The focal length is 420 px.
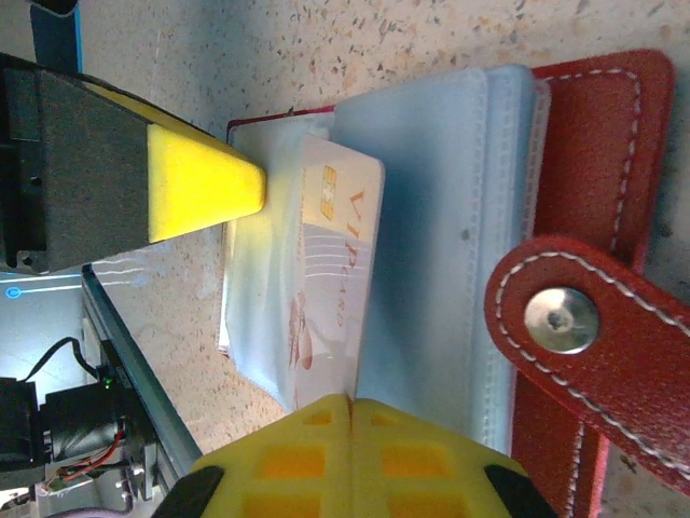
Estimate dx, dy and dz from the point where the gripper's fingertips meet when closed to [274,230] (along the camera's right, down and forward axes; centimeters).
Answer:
(-2.5, -4.5, 4.7)

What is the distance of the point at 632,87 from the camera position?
0.212 feet

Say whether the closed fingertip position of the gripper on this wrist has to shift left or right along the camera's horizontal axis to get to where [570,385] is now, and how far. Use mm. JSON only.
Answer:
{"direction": "right", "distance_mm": 32}

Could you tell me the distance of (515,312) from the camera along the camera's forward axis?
0.067m

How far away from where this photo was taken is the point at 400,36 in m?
0.106

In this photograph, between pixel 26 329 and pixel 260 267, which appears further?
pixel 26 329

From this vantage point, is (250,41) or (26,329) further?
(26,329)

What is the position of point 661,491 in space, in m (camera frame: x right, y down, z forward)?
(0.052, 0.038, 0.069)

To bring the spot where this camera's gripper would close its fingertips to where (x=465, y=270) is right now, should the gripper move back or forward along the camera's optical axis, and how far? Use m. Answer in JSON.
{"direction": "back", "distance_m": 0.018}

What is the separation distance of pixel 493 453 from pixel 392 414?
20mm

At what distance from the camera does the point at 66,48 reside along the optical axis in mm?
561

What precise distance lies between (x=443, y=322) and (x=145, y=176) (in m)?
0.095

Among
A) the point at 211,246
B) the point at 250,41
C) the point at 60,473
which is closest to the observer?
the point at 250,41

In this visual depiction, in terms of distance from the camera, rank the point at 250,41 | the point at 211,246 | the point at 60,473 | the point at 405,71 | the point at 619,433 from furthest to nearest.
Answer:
the point at 60,473 > the point at 211,246 > the point at 250,41 > the point at 405,71 > the point at 619,433

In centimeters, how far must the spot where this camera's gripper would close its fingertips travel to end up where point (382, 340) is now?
1.9

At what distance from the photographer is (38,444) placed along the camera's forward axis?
0.352 metres

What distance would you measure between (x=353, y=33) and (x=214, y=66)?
0.104 m

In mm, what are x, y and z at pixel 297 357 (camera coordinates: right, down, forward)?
(-13, 25, 113)

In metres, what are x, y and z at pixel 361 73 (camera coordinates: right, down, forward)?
(0.004, -0.053, 0.118)

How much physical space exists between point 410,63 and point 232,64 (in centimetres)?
10.7

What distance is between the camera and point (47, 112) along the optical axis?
0.117 meters

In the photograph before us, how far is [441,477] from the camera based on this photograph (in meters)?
0.061

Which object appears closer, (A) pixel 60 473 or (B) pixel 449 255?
(B) pixel 449 255

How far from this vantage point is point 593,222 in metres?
0.070

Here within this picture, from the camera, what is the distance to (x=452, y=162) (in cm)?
7.5

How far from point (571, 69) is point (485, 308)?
0.144 feet

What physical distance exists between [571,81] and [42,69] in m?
0.133
